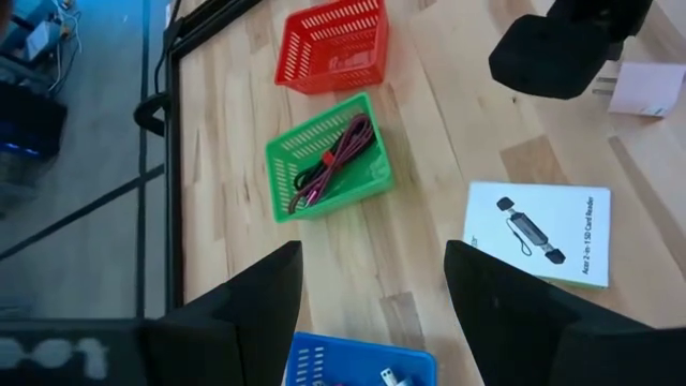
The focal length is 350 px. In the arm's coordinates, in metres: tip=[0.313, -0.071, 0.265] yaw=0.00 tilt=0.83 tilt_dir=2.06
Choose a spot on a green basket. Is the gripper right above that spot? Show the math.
Green basket: pixel (296, 149)
Spot straight below the gripper: (485, 303)
Error right in the picture ≈ -0.207 m
Error up in the picture ≈ 0.203 m
Picture right, in the arm's axes = (cos(yaw), sin(yaw)) = (cos(0.00), sin(0.00)) = (1.000, 0.000)
Picture up, in the arm's axes = (-sin(yaw), cos(yaw)) = (0.000, 1.000)
Move = error right * picture right + error up * picture up = -0.207 * (1.000, 0.000) + 0.203 * (0.000, 1.000) = (-0.207, 0.203) m
Target = tip + move = (0.313, -0.071) + (-0.207, 0.203) = (0.106, 0.132) m
Length of the move = sqrt((-0.207)^2 + 0.203^2) = 0.290 m
Lined up (within 0.02 m)? 0.290 >= 0.02, so no
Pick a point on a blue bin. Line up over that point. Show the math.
Blue bin: pixel (334, 360)
Spot straight below the gripper: (485, 303)
Error right in the picture ≈ -0.164 m
Error up in the picture ≈ -0.055 m
Picture right, in the arm's axes = (cos(yaw), sin(yaw)) = (cos(0.00), sin(0.00)) = (1.000, 0.000)
Picture up, in the arm's axes = (-sin(yaw), cos(yaw)) = (0.000, 1.000)
Move = error right * picture right + error up * picture up = -0.164 * (1.000, 0.000) + (-0.055) * (0.000, 1.000) = (-0.164, -0.055) m
Target = tip + move = (0.313, -0.071) + (-0.164, -0.055) = (0.149, -0.126) m
Length of the move = sqrt((-0.164)^2 + (-0.055)^2) = 0.173 m
Already lined up (within 0.02 m)? 0.173 >= 0.02, so no
